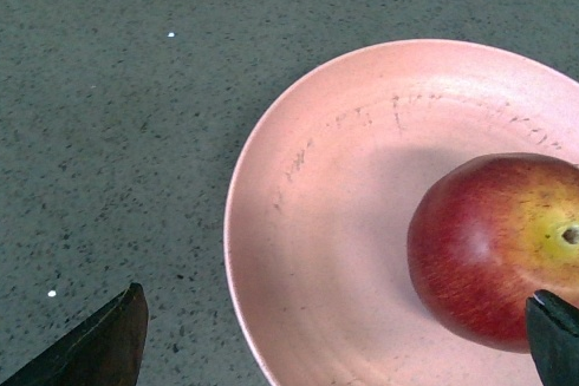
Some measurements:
Query: hmm, the apple... left of my hand or right?
Result: Right
Query: By how much should the gripper move forward to bring its tips level with the apple, in cm? Round it.
Result: 6cm
